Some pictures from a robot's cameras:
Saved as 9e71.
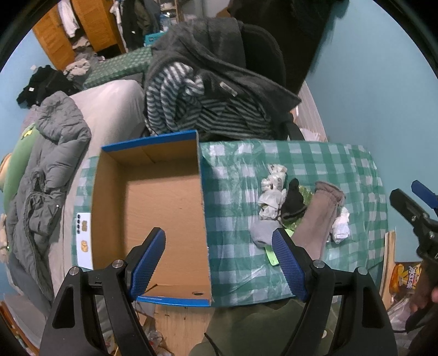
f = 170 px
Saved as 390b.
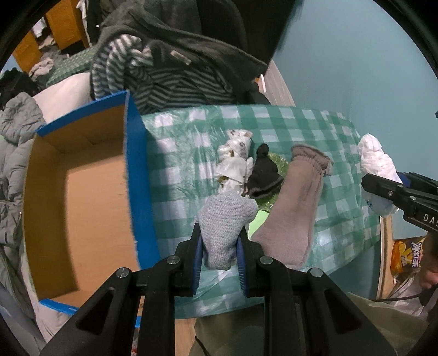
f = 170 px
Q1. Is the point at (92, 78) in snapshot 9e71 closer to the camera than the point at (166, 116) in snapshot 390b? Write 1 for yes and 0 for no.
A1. 0

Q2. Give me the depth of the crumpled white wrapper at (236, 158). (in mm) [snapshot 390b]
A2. 255

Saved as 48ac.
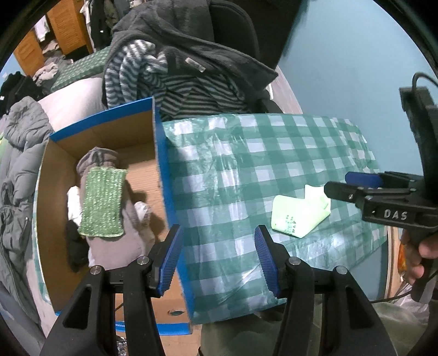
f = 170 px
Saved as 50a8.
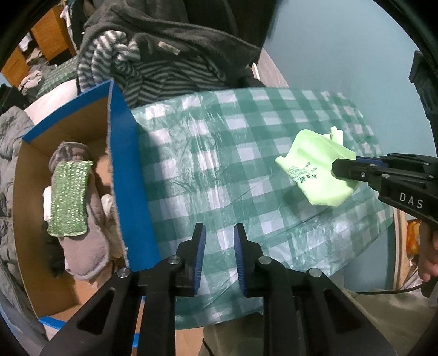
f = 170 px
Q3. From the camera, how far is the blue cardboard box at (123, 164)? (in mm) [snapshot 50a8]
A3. 160

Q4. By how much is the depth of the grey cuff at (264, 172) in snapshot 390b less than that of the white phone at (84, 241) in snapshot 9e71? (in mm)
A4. 87

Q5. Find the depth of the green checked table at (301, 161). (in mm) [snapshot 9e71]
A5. 400

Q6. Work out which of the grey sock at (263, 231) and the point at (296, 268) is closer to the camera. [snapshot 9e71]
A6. point at (296, 268)

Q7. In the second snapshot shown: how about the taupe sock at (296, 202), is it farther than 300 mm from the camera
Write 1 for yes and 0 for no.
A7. 0

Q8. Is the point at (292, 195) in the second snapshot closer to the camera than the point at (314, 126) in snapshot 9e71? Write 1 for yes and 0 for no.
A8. 1

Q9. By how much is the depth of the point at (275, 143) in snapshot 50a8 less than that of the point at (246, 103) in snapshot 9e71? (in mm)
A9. 255

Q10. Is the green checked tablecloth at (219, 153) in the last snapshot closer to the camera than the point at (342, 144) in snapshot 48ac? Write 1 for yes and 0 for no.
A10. 1

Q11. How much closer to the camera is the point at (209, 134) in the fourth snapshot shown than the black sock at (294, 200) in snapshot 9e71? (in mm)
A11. 62

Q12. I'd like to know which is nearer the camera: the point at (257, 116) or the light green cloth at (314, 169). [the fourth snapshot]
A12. light green cloth at (314, 169)

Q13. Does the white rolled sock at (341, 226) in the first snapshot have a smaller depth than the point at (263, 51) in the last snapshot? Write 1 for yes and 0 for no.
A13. 1

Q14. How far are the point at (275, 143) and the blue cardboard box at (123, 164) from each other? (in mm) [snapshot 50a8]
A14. 237

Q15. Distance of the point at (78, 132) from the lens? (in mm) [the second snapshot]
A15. 222

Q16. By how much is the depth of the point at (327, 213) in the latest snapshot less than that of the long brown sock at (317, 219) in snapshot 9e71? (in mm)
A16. 54

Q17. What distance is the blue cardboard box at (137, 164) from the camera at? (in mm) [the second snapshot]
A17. 210

